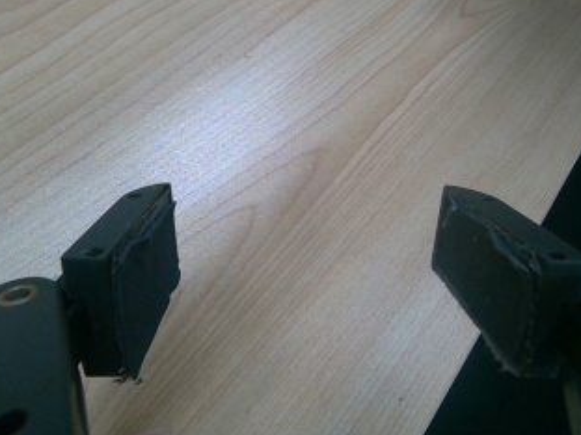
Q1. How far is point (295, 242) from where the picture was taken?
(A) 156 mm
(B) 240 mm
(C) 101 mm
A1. (A) 156 mm

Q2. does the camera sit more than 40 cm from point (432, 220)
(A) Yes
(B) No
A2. (B) No

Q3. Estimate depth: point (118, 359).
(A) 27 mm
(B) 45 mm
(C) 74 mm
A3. (C) 74 mm

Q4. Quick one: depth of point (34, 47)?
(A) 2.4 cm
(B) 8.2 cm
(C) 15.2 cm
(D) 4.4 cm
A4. (C) 15.2 cm

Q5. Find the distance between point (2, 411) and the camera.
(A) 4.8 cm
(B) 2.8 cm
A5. (A) 4.8 cm

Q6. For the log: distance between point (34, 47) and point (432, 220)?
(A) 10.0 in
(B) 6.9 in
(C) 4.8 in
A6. (B) 6.9 in

